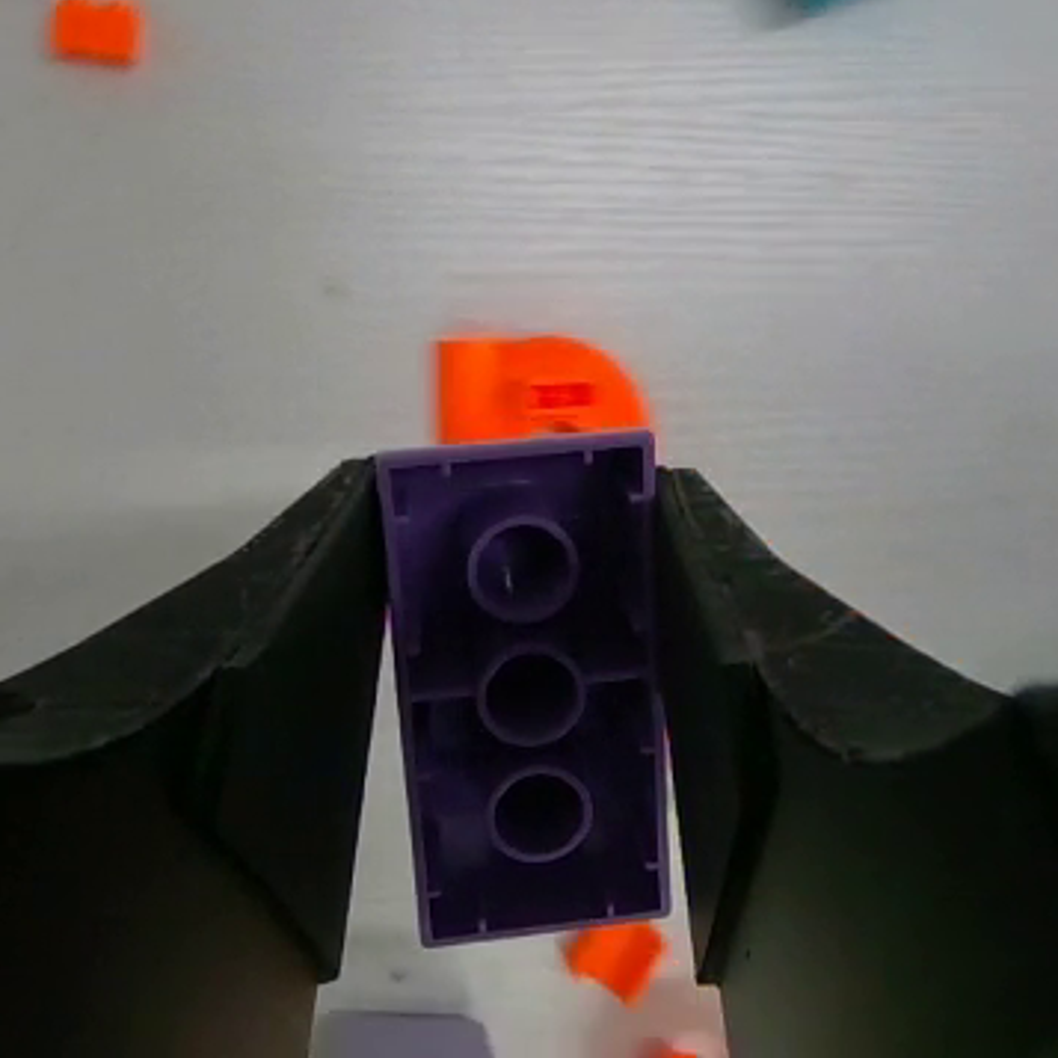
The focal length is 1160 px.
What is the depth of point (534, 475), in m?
0.14
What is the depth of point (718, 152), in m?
0.26
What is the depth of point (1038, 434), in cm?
27.8
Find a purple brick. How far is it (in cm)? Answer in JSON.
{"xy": [517, 543], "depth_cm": 14.0}
